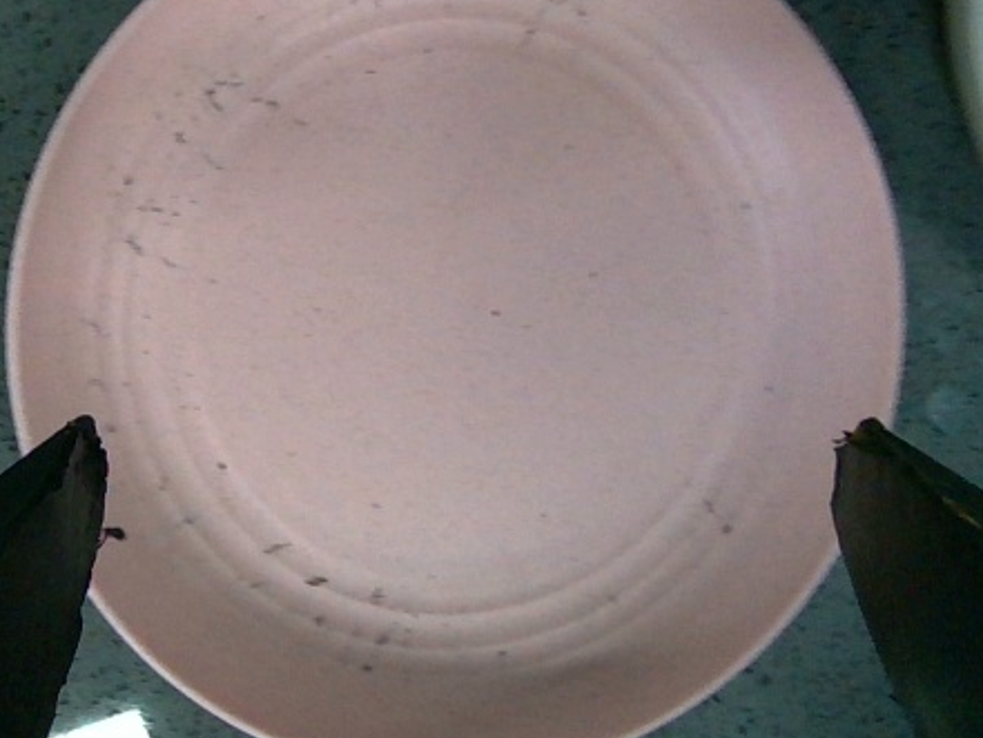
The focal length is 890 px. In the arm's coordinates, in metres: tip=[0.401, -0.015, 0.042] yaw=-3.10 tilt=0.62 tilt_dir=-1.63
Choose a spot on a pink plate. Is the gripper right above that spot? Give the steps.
Pink plate: at (458, 257)
Spot straight below the gripper: (376, 389)
Error right in the picture ≈ 0.020 m
Error up in the picture ≈ 0.035 m
Picture right, in the arm's axes = (cos(yaw), sin(yaw)) = (cos(-3.10), sin(-3.10)) = (-0.999, -0.042)
Picture up, in the arm's axes = (-sin(yaw), cos(yaw)) = (0.042, -0.999)
Move = error right · picture right + error up · picture up = 0.020 · (-0.999, -0.042) + 0.035 · (0.042, -0.999) = (-0.019, -0.036) m
Target = tip + move = (0.401, -0.015) + (-0.019, -0.036) = (0.382, -0.051) m
Distance to move = √((-0.019)² + (-0.036)²) = 0.041 m
Lined up (within 0.02 m)? 0.041 ≥ 0.02, so no
